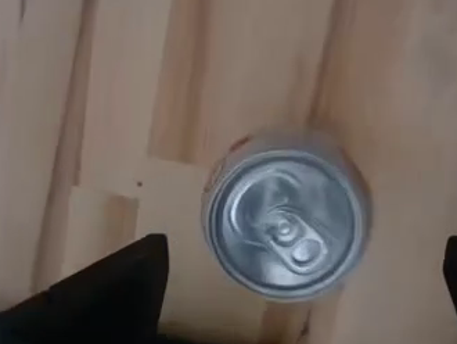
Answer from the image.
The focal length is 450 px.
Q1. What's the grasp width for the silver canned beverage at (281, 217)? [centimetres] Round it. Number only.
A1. 6

